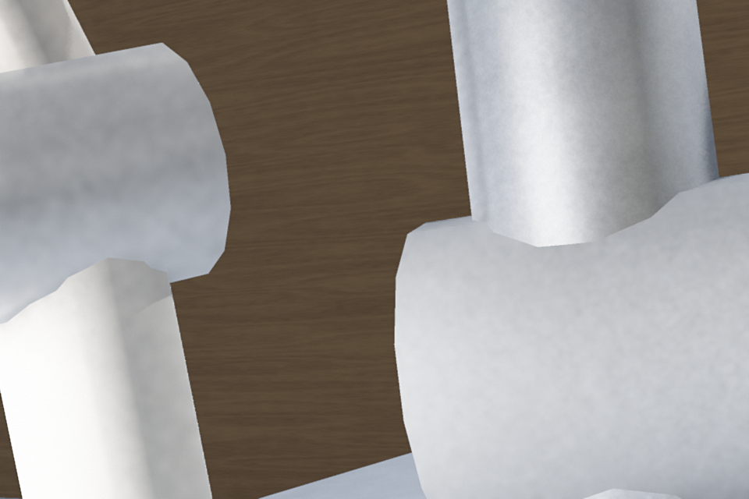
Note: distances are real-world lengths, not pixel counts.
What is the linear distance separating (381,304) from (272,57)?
0.599 metres

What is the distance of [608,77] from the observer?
656 millimetres

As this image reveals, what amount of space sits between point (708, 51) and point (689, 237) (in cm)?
360.4

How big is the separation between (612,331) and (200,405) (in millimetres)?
4760

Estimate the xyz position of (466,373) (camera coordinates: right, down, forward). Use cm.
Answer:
(2.6, 3.6, 64.5)

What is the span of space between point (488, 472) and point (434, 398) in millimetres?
27

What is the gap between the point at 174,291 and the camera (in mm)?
5336

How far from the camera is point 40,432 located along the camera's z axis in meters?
0.485

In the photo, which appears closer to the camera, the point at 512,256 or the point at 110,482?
the point at 110,482

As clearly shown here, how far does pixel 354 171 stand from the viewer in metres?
4.857

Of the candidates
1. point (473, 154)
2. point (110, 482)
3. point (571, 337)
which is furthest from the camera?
point (473, 154)

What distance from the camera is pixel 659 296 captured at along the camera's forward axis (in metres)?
0.631

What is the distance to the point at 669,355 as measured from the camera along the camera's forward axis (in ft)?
2.060

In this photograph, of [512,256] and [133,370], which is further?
[512,256]

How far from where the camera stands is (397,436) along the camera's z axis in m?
4.935

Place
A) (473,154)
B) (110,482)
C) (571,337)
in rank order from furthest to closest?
(473,154)
(571,337)
(110,482)

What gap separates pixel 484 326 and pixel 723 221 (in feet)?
0.244

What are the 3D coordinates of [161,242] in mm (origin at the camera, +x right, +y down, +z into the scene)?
(-46, -2, 486)

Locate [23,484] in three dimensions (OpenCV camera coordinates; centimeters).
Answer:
(-7.8, 5.2, 49.6)

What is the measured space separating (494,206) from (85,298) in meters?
0.214

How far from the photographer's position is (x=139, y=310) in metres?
0.485

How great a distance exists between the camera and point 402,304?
0.658 meters
